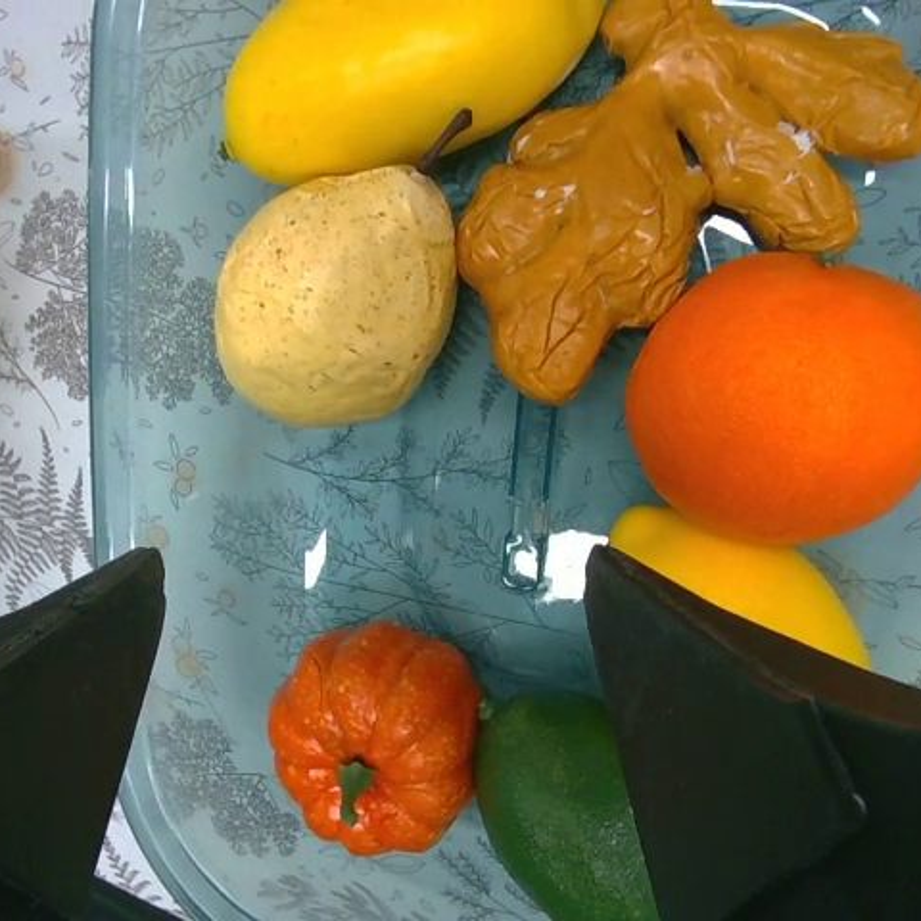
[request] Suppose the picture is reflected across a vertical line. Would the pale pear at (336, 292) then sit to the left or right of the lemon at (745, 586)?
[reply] right
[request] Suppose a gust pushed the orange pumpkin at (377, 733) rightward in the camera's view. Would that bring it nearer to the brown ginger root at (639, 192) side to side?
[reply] yes
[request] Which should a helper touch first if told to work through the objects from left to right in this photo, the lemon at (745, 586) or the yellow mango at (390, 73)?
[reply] the yellow mango
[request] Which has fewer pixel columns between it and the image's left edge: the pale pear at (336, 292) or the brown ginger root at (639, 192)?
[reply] the pale pear
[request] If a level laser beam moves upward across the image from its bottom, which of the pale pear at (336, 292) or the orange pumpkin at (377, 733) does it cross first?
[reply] the orange pumpkin
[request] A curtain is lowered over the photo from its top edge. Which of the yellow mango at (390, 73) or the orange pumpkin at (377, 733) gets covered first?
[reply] the yellow mango
